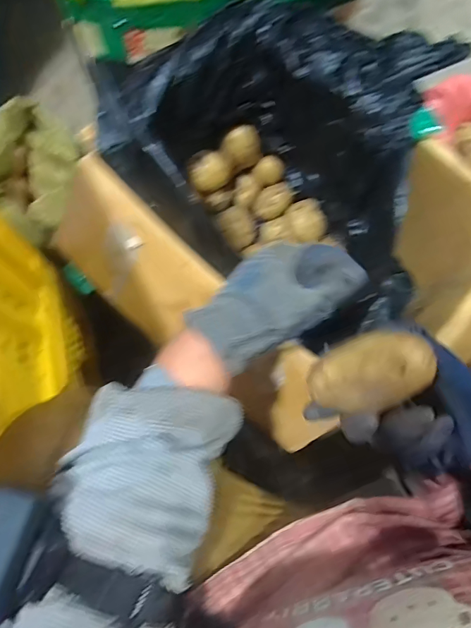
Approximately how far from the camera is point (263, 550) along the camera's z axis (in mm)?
320

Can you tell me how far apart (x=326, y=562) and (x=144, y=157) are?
1.466ft

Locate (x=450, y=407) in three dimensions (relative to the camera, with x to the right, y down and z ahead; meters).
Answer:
(0.165, 0.072, 0.321)

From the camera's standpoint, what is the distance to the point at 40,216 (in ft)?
2.234

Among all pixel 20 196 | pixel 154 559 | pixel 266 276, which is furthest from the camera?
pixel 20 196

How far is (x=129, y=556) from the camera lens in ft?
0.766

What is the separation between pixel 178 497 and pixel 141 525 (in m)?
0.025

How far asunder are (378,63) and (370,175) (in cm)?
13.2

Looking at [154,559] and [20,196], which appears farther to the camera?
[20,196]

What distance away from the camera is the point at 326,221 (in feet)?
2.566

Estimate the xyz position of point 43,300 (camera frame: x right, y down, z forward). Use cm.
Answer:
(-25.7, -1.8, 55.9)

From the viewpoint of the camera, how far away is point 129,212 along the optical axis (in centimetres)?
48.4

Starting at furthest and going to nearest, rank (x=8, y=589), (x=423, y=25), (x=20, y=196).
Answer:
(x=423, y=25), (x=20, y=196), (x=8, y=589)

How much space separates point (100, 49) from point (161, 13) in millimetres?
120

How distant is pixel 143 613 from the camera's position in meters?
0.236

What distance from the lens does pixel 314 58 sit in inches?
20.83

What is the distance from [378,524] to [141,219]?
383mm

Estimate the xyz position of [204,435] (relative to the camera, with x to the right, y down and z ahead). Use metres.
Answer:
(-0.020, 0.076, 0.263)

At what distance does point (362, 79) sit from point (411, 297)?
34.8 centimetres

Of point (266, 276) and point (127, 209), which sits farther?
point (127, 209)

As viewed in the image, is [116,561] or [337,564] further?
[337,564]

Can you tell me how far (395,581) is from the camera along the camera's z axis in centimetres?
24.8

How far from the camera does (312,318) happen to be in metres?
0.306
